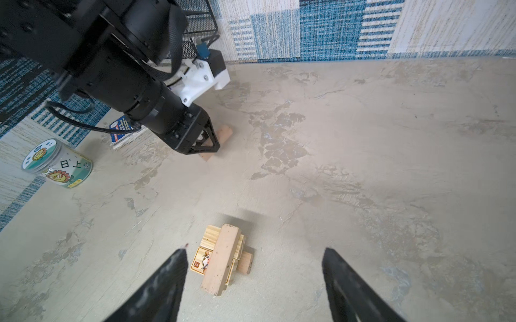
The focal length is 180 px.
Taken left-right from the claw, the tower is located 38mm left.
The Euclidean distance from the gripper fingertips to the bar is 328mm.
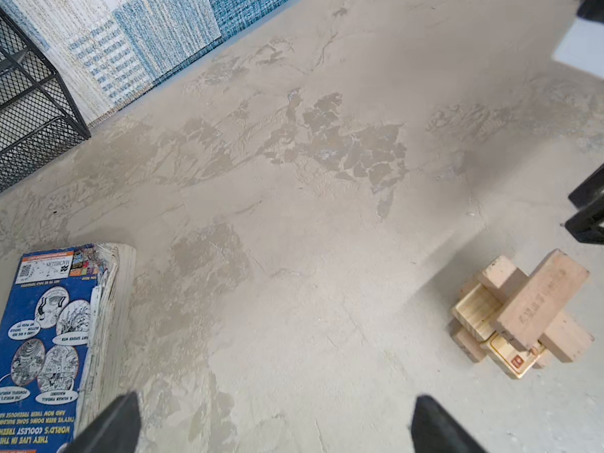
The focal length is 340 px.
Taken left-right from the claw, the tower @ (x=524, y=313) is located 180mm right.
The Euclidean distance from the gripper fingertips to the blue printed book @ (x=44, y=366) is 334mm.
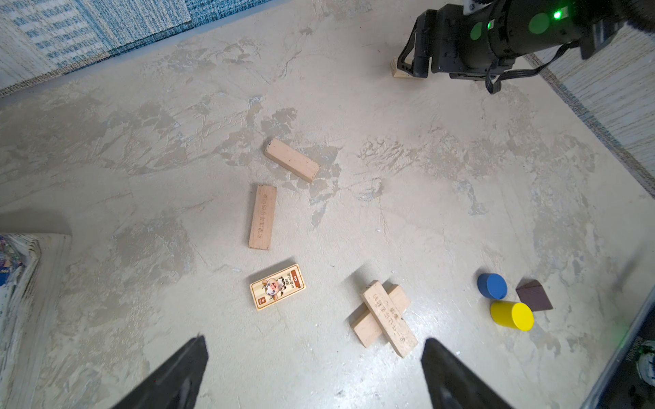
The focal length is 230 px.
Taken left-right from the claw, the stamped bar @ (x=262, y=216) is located 62mm left.
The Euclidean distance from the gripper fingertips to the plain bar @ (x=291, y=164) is 234mm.
